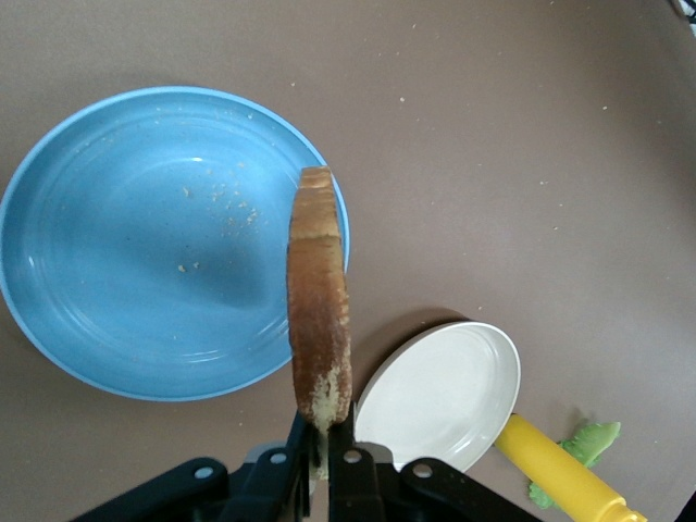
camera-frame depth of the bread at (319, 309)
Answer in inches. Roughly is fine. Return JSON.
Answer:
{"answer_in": 5}
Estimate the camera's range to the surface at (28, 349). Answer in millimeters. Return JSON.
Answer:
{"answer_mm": 257}
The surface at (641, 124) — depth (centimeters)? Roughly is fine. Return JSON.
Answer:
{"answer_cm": 45}
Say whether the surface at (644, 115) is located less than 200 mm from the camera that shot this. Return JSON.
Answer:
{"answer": false}
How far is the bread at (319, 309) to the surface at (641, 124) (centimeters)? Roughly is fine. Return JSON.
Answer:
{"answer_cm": 49}
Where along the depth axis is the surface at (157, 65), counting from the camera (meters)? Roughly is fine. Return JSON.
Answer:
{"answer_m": 0.24}
